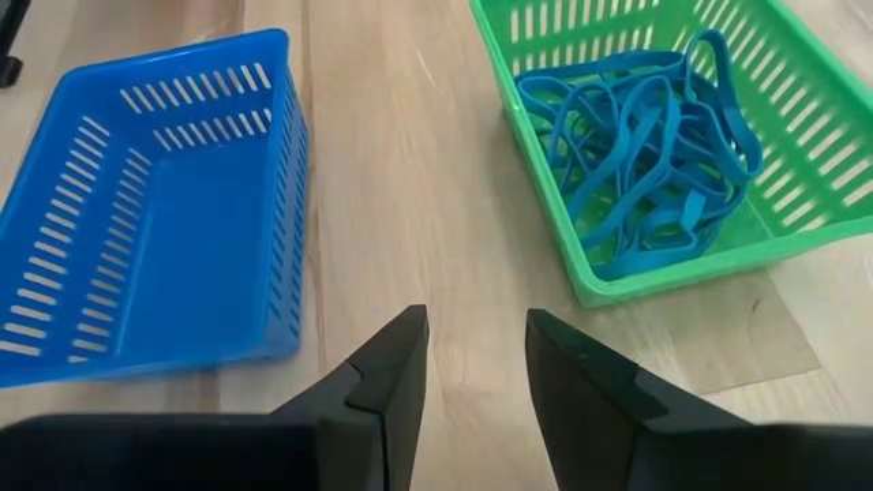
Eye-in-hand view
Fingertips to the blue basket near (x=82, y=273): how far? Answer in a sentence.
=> I'd put it at 7.4 in.
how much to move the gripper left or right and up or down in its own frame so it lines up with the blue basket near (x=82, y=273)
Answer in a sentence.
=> Move 6.6 in to the left and 1.0 in down.
